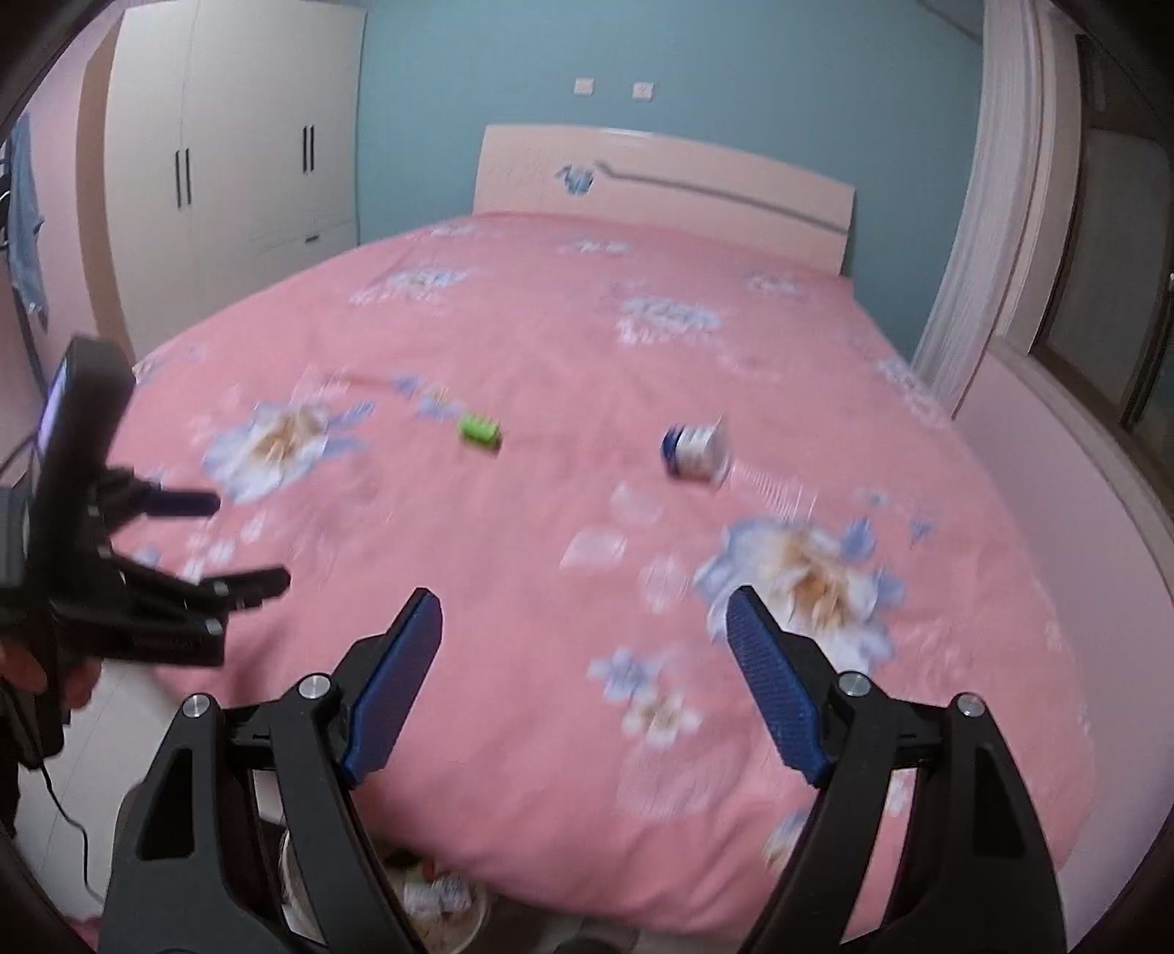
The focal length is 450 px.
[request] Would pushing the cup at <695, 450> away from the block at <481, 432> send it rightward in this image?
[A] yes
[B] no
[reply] [A] yes
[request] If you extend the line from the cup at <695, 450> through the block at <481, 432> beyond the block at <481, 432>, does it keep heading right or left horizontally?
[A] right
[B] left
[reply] [B] left
